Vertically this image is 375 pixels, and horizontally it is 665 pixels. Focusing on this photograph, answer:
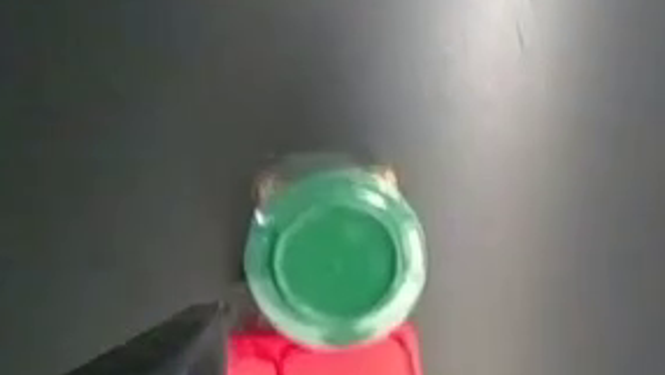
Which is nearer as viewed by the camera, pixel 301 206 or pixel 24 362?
pixel 301 206

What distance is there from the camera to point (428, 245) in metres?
0.296

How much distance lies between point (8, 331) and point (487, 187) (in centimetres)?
19.1

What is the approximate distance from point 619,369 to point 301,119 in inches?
6.53

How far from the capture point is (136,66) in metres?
0.287

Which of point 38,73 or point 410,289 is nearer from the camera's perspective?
point 410,289

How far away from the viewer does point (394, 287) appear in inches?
7.38

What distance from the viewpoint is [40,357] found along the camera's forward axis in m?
0.295

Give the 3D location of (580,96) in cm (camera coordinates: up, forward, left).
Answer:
(3.6, 29.2, -9.8)

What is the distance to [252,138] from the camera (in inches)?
11.43

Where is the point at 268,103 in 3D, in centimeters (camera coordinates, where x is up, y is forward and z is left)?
(3.1, 28.9, 2.3)

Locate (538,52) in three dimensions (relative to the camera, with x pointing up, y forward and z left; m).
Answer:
(0.053, 0.291, -0.081)

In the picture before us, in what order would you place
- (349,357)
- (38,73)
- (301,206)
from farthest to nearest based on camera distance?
1. (38,73)
2. (349,357)
3. (301,206)

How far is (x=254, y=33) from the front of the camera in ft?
0.942

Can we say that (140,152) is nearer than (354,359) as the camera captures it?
No

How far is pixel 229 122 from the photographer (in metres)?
0.290

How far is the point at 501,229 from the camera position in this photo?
0.296m

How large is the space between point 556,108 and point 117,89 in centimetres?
16.8

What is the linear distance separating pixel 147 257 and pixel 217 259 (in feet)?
0.085

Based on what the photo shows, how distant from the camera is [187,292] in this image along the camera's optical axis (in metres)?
0.295

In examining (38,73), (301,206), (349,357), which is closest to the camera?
(301,206)

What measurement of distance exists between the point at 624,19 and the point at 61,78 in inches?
8.48
